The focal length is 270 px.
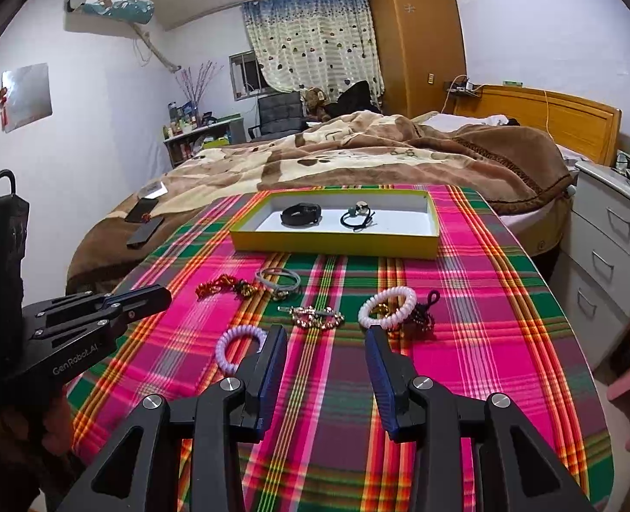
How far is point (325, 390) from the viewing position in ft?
0.60

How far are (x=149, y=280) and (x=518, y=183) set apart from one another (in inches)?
36.70

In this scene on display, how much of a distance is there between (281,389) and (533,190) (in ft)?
2.76

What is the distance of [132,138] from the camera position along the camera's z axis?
1.69m

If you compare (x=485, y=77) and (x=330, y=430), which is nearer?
(x=330, y=430)

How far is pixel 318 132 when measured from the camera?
140.4 centimetres

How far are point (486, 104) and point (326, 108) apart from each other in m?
1.48

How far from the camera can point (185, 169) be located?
1132mm

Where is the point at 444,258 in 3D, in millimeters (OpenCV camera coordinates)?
(158, 2, 298)

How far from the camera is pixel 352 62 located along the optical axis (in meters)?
2.19

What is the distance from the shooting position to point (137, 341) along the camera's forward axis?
0.793 ft

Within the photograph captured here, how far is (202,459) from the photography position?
46mm

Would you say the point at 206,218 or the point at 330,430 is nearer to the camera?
the point at 330,430

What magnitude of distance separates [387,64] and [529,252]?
7.033ft

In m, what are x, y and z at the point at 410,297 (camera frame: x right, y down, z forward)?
(0.080, 0.035, 0.212)

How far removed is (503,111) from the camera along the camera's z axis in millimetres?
1156

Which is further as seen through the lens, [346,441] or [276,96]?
[276,96]

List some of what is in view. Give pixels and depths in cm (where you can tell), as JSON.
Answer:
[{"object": "yellow tray", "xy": [339, 242], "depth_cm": 32.2}, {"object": "black hair tie", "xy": [356, 219]}, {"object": "glittering gold clip", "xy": [314, 316], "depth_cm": 24.9}, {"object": "white spiral coil", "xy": [386, 307], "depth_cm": 23.7}, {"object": "desk", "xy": [477, 322], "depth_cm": 20.9}, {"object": "lilac spiral coil", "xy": [239, 348], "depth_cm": 22.7}]
